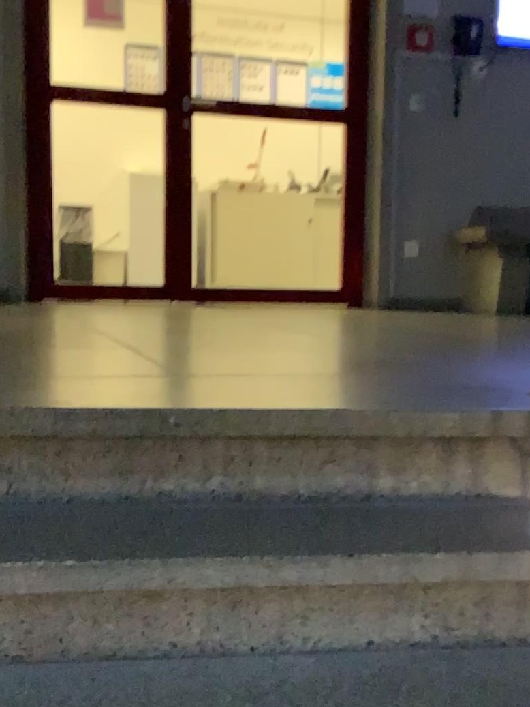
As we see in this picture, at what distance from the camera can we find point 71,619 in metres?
1.61

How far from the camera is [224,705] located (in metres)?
1.45

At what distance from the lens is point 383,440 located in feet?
6.24

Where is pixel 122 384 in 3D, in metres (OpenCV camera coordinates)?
(-0.27, 0.06, 2.08)

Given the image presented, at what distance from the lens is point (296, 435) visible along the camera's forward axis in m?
1.88

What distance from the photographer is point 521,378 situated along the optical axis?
7.26 ft

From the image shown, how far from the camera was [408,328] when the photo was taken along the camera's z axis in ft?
10.9

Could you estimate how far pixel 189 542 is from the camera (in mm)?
1641

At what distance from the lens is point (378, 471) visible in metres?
1.89

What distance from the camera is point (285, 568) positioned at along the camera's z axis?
5.22ft
